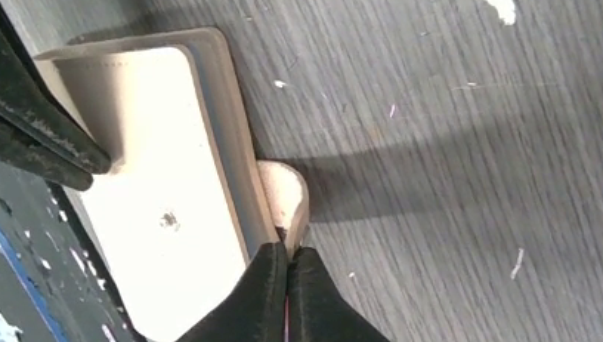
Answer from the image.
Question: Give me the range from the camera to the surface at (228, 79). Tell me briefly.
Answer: About 0.176 meters.

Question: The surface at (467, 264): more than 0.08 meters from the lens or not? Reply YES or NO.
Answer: YES

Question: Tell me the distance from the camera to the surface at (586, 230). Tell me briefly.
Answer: Looks like 0.143 meters.

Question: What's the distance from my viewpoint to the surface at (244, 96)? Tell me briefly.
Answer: Close to 0.181 meters.

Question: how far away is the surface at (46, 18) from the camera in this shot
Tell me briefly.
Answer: The surface at (46, 18) sits about 0.214 meters away.

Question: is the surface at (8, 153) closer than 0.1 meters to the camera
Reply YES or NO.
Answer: NO

